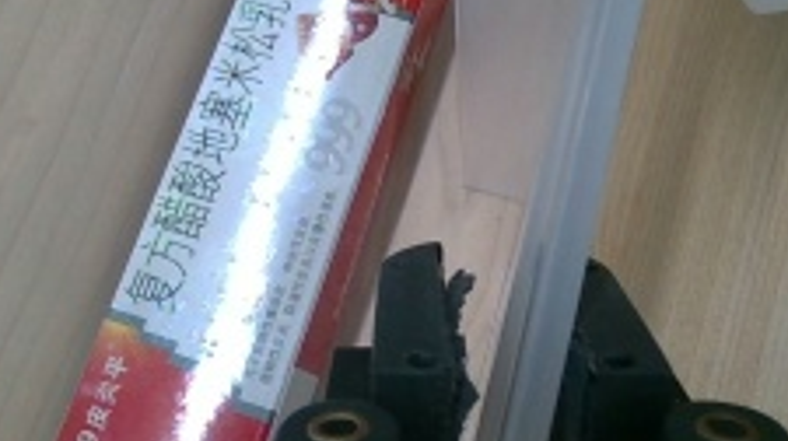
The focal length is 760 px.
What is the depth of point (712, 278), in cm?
17.7
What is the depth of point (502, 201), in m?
0.183
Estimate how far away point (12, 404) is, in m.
0.178
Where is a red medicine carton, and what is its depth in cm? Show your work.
Position in the image: (211, 351)
Opposite edges: (167, 170), (359, 247)
Span in the image = √((359 − 167)² + (247 − 170)²) = 207 px
Physical span ≈ 4.3 cm
Distance from the camera = focal length × physical span / span in the image = 760 × 4.3 / 207 = 15.8 cm
